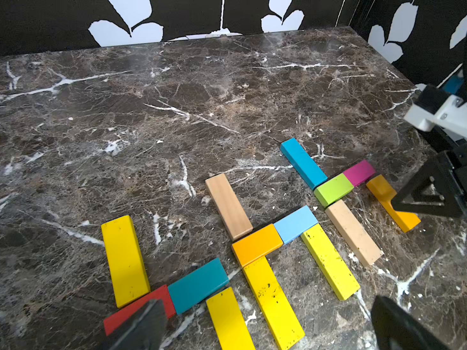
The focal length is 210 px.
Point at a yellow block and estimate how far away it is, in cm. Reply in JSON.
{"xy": [127, 269], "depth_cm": 23.0}
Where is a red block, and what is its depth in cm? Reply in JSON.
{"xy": [110, 321], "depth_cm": 20.5}
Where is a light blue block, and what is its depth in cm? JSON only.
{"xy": [290, 227], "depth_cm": 29.0}
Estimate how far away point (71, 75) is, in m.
0.368
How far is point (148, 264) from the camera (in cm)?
24.9
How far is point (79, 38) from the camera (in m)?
0.423
